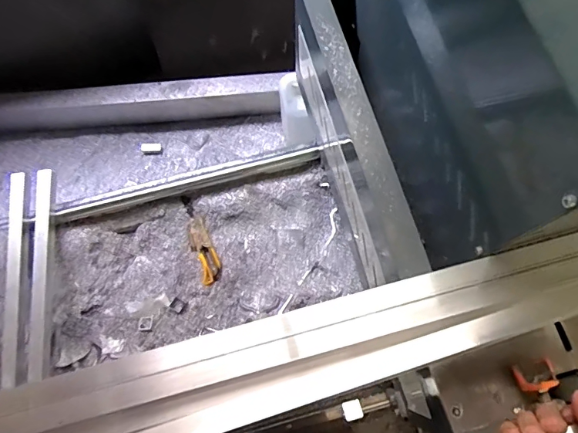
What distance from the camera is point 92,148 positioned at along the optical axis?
1528mm

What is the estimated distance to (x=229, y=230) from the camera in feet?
3.014

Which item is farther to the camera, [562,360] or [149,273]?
[149,273]

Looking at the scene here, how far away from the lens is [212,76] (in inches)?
60.19

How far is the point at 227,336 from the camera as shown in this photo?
47.1cm

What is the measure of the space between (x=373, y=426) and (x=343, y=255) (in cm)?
60.5

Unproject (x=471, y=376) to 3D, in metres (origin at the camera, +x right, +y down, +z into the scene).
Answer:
(0.211, 0.184, 0.496)

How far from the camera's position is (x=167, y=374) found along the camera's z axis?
0.460m

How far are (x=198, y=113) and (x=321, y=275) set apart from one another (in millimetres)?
888

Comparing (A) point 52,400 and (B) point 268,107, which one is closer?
(A) point 52,400

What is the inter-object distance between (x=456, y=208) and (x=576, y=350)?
0.299 meters

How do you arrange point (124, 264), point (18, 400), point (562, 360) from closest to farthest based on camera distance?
point (18, 400) → point (562, 360) → point (124, 264)

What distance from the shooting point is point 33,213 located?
33.30 inches

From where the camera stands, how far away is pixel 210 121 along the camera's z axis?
1.588m

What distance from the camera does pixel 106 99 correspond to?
139.2 centimetres

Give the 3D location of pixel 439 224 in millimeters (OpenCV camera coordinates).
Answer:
(261, 15, 745)

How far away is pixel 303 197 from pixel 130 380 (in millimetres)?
564

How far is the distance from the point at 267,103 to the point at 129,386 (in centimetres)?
123.8

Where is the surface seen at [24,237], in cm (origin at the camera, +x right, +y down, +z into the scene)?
(-51.0, 4.0, 83.5)

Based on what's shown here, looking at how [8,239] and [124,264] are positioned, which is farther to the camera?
[124,264]

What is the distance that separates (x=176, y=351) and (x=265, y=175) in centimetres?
51.9

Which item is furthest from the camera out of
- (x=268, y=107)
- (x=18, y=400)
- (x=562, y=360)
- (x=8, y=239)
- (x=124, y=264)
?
(x=268, y=107)

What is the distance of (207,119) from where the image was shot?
156.8 cm
